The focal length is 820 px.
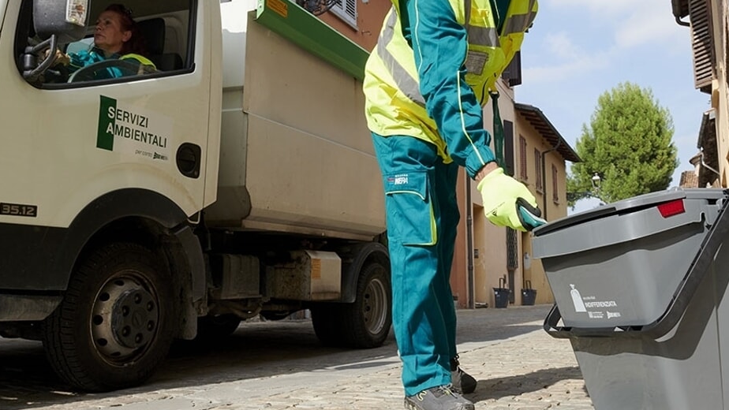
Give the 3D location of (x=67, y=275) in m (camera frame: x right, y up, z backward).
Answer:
(-1.28, -0.30, -3.54)

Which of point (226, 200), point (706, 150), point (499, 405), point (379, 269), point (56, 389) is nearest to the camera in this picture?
point (499, 405)

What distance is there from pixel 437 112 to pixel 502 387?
1.57 metres

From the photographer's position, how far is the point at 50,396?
3.81 meters

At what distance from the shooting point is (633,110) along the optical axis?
43157mm

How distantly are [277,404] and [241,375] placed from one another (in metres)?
1.28

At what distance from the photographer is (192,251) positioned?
432 centimetres

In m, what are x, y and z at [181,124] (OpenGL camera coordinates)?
(-0.95, 0.42, -4.29)

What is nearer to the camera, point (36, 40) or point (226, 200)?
point (36, 40)

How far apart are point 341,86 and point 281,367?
2.15 metres

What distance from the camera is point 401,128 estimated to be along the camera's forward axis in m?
3.22

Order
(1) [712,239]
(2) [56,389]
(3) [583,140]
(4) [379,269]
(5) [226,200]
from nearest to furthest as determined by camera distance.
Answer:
1. (1) [712,239]
2. (2) [56,389]
3. (5) [226,200]
4. (4) [379,269]
5. (3) [583,140]

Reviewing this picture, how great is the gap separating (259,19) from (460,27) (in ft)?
7.07

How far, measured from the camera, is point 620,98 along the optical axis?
43.9m

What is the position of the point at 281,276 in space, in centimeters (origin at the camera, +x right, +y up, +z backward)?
(-55, -48, -545)

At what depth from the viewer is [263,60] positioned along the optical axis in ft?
16.5

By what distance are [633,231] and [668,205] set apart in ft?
0.35

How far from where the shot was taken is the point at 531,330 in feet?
27.7

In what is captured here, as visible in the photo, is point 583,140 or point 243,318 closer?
point 243,318

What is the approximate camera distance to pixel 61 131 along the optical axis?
11.8 ft

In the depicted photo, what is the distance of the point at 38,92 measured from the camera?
3500 mm

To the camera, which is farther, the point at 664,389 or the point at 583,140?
the point at 583,140

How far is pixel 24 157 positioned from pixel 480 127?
191 centimetres
